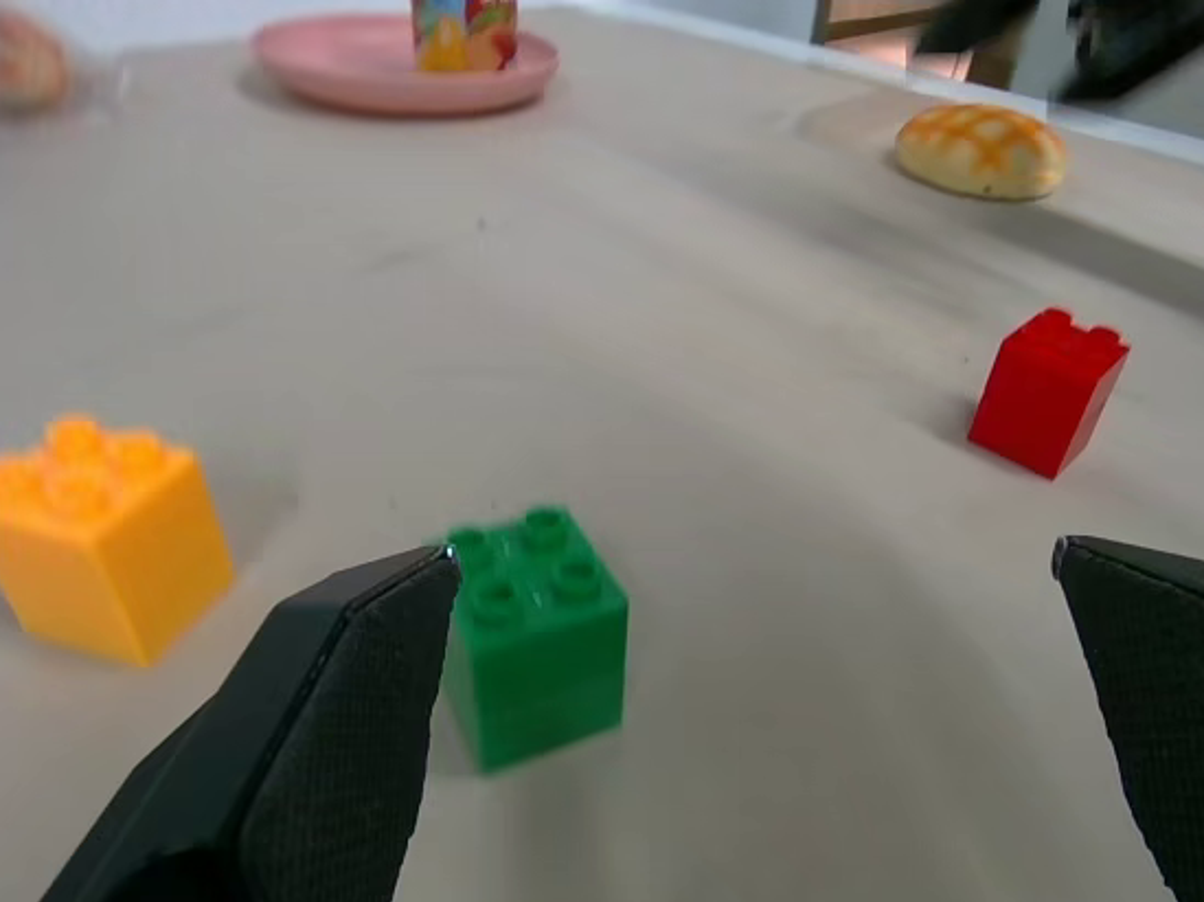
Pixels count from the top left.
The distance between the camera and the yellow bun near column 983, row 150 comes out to 18 inches.
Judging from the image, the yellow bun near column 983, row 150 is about 4 inches long.
